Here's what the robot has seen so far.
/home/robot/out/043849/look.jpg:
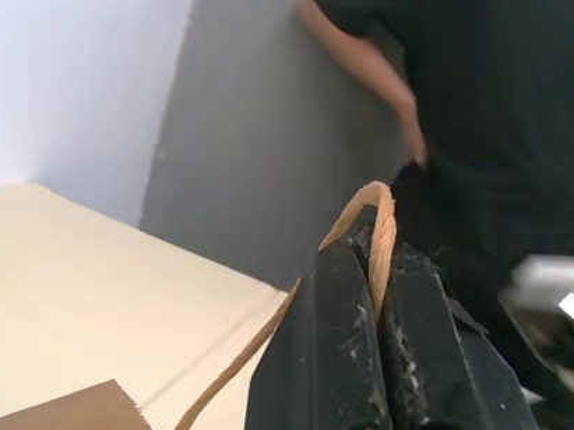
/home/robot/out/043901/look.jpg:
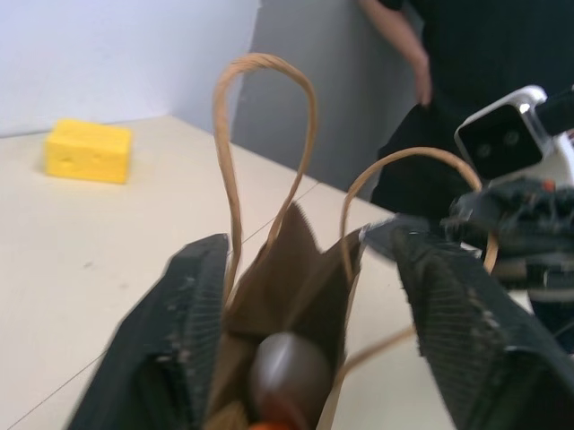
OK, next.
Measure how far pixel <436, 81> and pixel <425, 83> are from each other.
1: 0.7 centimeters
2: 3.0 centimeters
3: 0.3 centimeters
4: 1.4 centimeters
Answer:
2: 3.0 centimeters
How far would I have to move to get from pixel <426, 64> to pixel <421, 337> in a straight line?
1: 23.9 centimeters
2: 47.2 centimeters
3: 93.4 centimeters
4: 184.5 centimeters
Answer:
3: 93.4 centimeters
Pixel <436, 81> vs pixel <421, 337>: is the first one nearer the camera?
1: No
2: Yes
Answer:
1: No
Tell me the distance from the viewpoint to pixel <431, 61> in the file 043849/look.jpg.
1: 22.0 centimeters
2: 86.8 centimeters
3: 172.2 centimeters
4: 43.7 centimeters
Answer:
2: 86.8 centimeters
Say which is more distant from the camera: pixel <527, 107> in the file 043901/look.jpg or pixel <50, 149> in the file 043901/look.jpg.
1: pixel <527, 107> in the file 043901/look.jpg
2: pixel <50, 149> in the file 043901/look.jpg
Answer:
2: pixel <50, 149> in the file 043901/look.jpg
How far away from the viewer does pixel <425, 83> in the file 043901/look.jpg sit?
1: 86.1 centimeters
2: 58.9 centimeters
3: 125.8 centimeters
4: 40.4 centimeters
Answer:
1: 86.1 centimeters
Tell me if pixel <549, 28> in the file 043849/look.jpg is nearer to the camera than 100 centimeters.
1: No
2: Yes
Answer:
2: Yes
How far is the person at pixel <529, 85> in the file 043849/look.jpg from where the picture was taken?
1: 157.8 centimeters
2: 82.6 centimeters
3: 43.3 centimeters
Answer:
2: 82.6 centimeters
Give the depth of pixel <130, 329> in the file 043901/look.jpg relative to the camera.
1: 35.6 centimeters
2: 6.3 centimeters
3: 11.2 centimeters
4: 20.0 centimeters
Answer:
2: 6.3 centimeters
